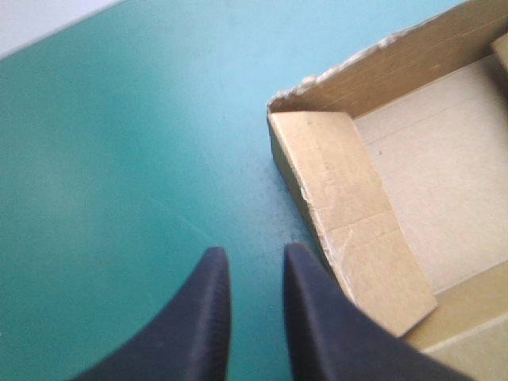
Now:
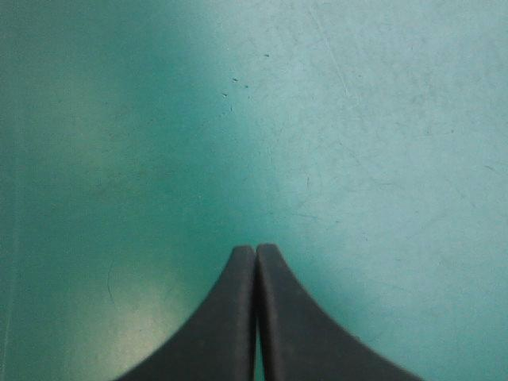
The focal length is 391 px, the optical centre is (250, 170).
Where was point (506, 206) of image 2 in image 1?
out of view
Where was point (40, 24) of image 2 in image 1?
[42, 362]
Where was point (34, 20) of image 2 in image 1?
[36, 358]
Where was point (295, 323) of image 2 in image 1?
on the gripper
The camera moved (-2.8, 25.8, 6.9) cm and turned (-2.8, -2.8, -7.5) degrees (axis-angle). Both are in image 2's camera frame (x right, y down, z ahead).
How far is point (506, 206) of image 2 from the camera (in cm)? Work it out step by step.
Same point in image 1: out of view, so can't triangulate
Depth by eye ≈ 24.1 cm
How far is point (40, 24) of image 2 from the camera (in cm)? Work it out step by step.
Same point in image 1: (42, 362)
Lens distortion: small
With the camera's turn undone = (42, 362) rotated by (2.8, 2.8, 7.5) degrees = (49, 308)
Shift in y = 308 − 24 = 284 px
Pixels from centre = 308 − 170 = 138 px
Depth = (focal length × move down − pixels from centre × move ahead) ÷ shift = (391 × 25.8 − 138 × 6.9) ÷ 284 = (10087.8 − 952.2) ÷ 284 = 9135.6 ÷ 284 = 32.2 cm
